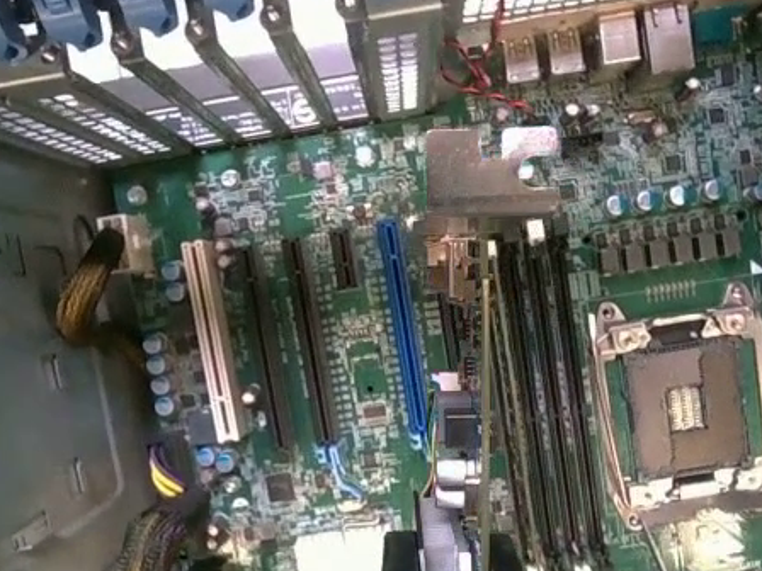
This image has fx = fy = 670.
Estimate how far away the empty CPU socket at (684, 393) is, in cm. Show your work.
Real size ≈ 8.2 cm
Opposite edges: (672, 314), (702, 499)
Size in the image = √((702 − 672)² + (499 − 314)²) = 187 px
Depth = focal length × real size / size in the image = 670 × 8.2 / 187 = 29.4 cm
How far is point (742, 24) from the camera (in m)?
0.272
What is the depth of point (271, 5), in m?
0.173
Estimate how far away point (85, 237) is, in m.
0.276
